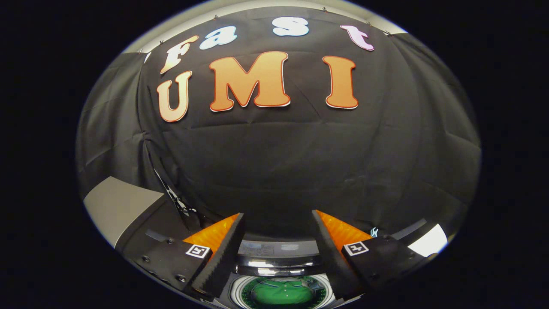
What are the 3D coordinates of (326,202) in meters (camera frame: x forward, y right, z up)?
(0.747, 0.287, -0.281)

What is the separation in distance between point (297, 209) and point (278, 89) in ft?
2.424

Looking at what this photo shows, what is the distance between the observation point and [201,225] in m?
0.980

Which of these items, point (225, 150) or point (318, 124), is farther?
point (225, 150)

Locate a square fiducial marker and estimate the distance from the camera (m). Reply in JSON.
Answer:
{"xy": [197, 251], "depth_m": 0.061}

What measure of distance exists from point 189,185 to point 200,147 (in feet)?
1.229

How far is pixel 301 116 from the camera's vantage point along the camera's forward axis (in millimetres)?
587

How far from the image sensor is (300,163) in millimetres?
670

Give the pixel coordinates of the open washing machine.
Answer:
[279, 262]

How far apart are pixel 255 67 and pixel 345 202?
96.4cm

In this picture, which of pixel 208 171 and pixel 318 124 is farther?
pixel 208 171

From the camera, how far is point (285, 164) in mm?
679

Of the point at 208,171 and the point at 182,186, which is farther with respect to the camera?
the point at 182,186

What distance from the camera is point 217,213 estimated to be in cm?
89.3

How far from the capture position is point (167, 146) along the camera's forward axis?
0.733m

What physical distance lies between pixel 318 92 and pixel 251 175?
57.0cm

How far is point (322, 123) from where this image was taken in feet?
1.930

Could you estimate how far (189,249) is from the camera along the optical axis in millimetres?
61

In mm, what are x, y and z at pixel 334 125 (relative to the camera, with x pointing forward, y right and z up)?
(584, 263, 185)
